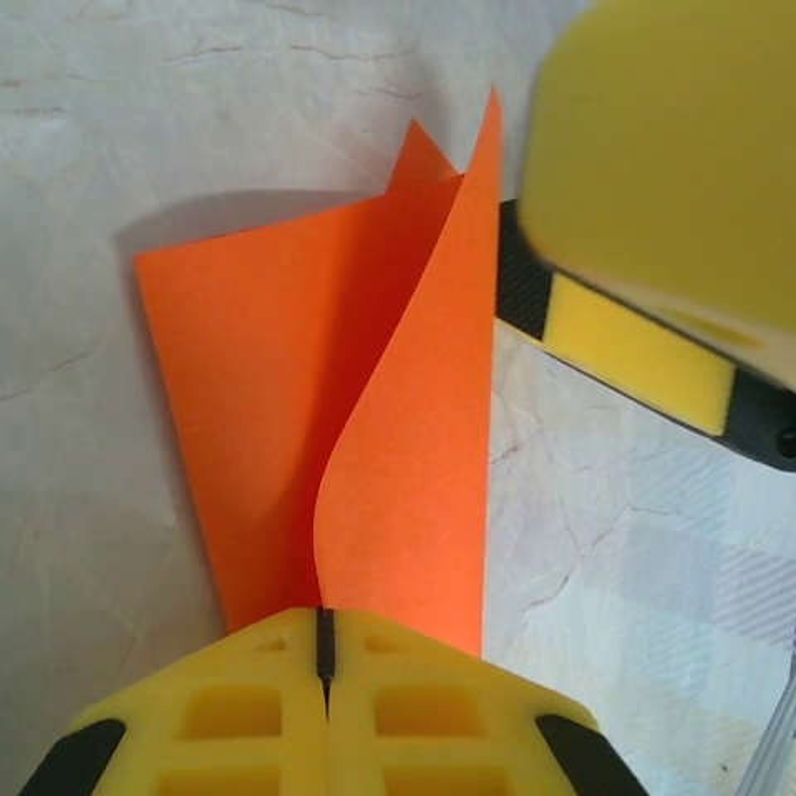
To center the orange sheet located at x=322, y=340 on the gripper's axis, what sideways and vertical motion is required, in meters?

Left: 0.001 meters, up: 0.039 meters.

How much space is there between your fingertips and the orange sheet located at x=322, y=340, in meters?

0.044 meters.

